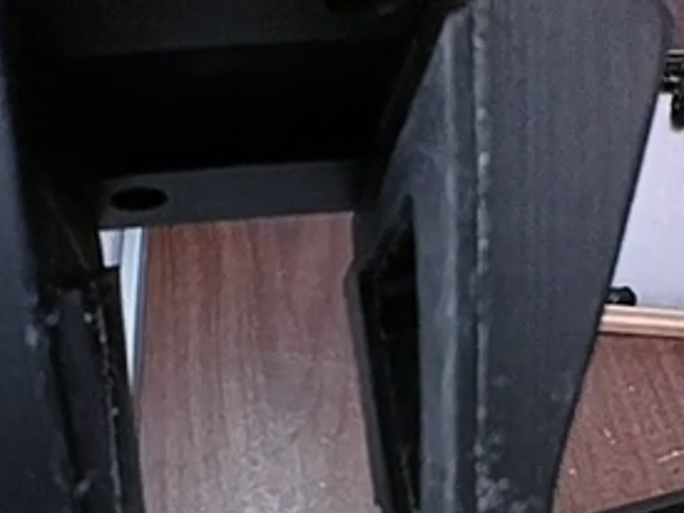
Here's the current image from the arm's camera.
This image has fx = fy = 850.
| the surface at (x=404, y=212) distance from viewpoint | 0.091 m |
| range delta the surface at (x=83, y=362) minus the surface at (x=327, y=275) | -0.354 m |
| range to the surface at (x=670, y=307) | 0.356 m |
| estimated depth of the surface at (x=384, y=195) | 0.100 m |
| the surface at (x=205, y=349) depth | 0.412 m |
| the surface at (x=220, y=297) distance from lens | 0.429 m |
